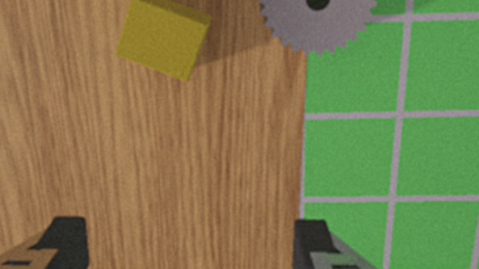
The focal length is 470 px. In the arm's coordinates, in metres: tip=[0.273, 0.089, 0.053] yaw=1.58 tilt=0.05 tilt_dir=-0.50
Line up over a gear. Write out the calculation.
Gear: pixel (330, 8)
Spot straight below the gripper: (220, 82)
Offset right in the picture: about 0.044 m
Offset up in the picture: about 0.040 m
Picture right, in the arm's axes = (cos(yaw), sin(yaw)) = (cos(1.58), sin(1.58)) = (-0.009, 1.000)
Picture up, in the arm's axes = (-sin(yaw), cos(yaw)) = (-1.000, -0.009)
Move = offset right * picture right + offset up * picture up = 0.044 * (-0.009, 1.000) + 0.040 * (-1.000, -0.009) = (-0.040, 0.044) m
Target = tip + move = (0.273, 0.089) + (-0.040, 0.044) = (0.233, 0.133) m
Length of the move = sqrt((-0.040)^2 + 0.044^2) = 0.059 m
Lined up before moving (within 0.02 m)? 0.059 >= 0.02, so no
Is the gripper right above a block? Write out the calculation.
Block: pixel (163, 34)
Spot straight below the gripper: (220, 82)
Offset right in the picture: about -0.023 m
Offset up in the picture: about 0.027 m
Picture right, in the arm's axes = (cos(yaw), sin(yaw)) = (cos(1.58), sin(1.58)) = (-0.009, 1.000)
Picture up, in the arm's axes = (-sin(yaw), cos(yaw)) = (-1.000, -0.009)
Move = offset right * picture right + offset up * picture up = -0.023 * (-0.009, 1.000) + 0.027 * (-1.000, -0.009) = (-0.027, -0.023) m
Target = tip + move = (0.273, 0.089) + (-0.027, -0.023) = (0.246, 0.066) m
Length of the move = sqrt((-0.027)^2 + (-0.023)^2) = 0.035 m
Lined up (within 0.02 m)? 0.035 >= 0.02, so no
